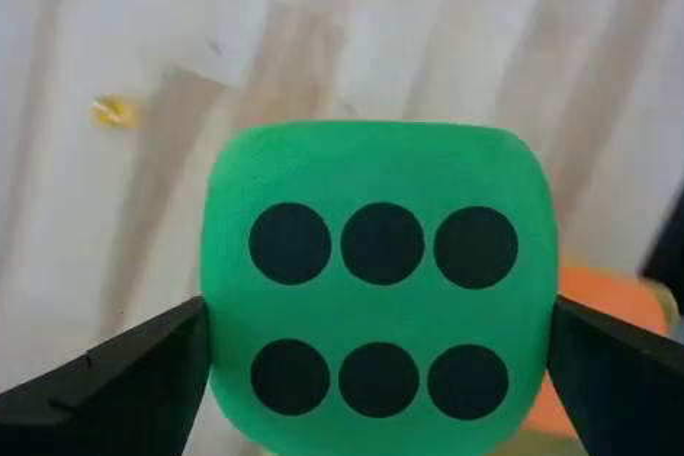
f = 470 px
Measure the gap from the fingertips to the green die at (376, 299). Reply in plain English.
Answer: The separation between the fingertips and the green die at (376, 299) measures 1.4 cm.
